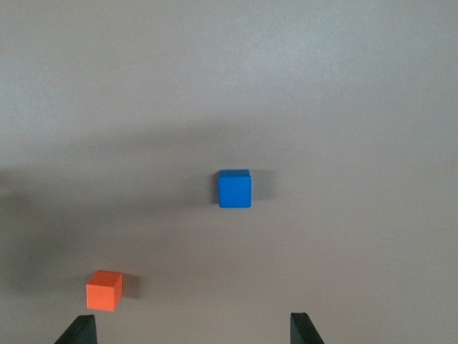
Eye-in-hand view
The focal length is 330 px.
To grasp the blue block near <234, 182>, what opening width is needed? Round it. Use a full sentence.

In reality, the blue block near <234, 182> is 0.05 meters wide.

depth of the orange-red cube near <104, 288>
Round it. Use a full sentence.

The depth at the orange-red cube near <104, 288> is 0.57 meters.

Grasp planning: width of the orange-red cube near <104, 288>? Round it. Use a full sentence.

In reality, the orange-red cube near <104, 288> is 0.06 meters wide.

